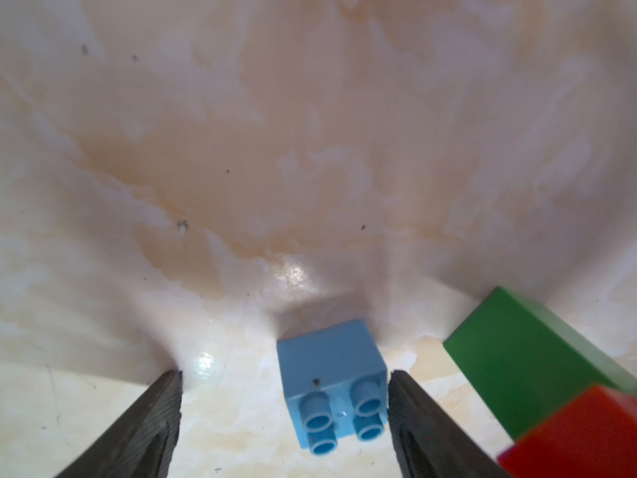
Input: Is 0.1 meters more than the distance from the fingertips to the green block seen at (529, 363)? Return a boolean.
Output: True
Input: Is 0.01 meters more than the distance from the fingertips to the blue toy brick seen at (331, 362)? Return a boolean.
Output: False
